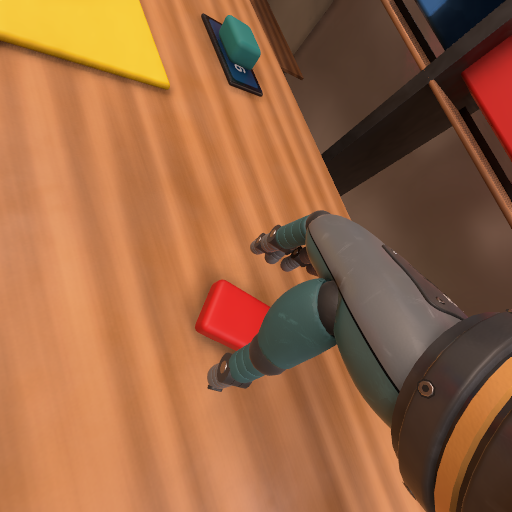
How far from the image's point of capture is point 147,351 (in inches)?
7.27

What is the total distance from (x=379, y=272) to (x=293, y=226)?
0.075 meters

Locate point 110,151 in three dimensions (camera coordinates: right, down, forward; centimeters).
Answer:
(-13.3, -9.5, 22.4)

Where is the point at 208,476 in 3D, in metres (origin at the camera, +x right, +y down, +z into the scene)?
(-0.035, 0.161, 0.179)

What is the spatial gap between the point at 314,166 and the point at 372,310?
16.58 inches

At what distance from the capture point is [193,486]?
17.2 cm

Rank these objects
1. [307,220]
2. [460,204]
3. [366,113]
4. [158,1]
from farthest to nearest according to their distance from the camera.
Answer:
[366,113] → [460,204] → [158,1] → [307,220]

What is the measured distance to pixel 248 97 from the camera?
0.400 m

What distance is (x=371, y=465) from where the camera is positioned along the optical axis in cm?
27.6

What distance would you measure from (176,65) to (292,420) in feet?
1.440

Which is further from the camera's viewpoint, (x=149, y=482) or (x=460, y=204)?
(x=460, y=204)

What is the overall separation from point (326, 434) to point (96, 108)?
0.394 meters

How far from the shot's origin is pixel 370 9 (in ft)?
3.760

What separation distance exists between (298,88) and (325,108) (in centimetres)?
24.8

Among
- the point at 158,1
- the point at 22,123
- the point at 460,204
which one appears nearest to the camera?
the point at 22,123

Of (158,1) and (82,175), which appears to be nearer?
(82,175)

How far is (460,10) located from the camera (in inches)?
23.23

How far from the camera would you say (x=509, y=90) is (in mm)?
523

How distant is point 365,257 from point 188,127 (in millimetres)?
280

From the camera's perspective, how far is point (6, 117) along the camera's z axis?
184 mm

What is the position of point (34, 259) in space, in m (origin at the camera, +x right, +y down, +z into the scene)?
(-0.148, 0.002, 0.164)

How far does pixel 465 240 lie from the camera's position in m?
1.032
